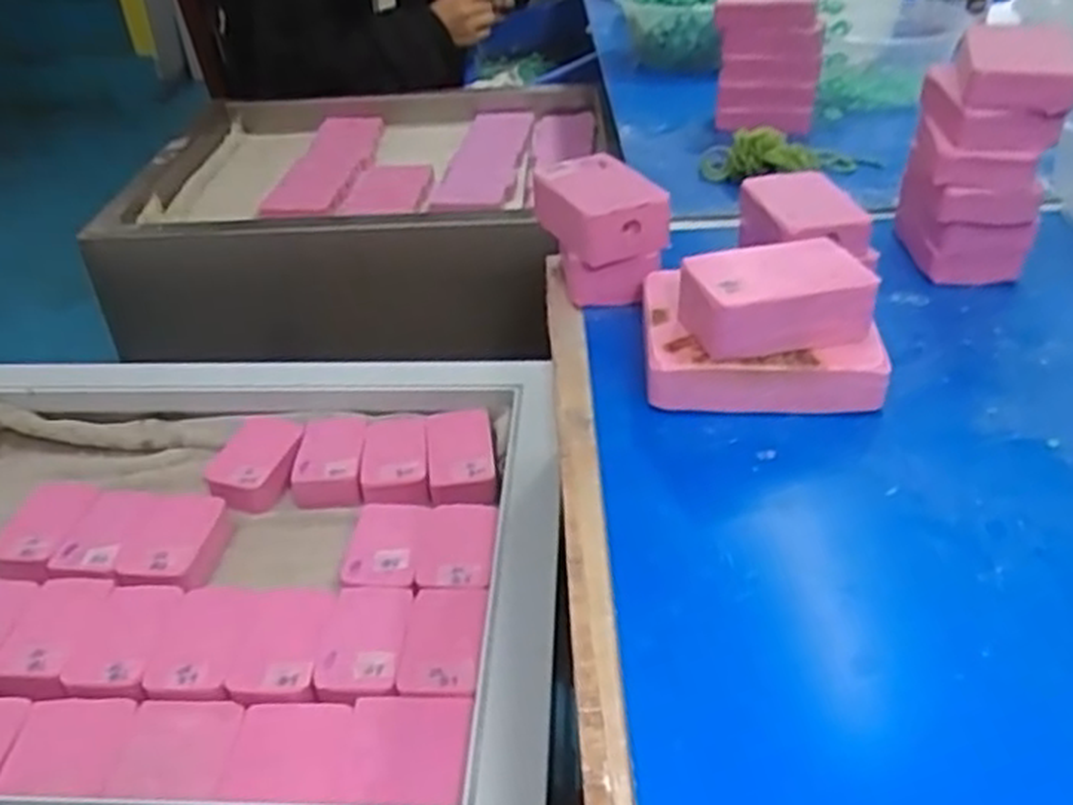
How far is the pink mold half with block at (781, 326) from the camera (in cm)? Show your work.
Endpoints: (643, 331), (879, 331)
Actual span ≈ 10.2 cm
Span in the image = 879 − 643 = 236 px
Focal length ≈ 890 px
Distance from the camera = focal length × actual span ÷ span in the image = 890 × 10.2 ÷ 236 = 38.5 cm
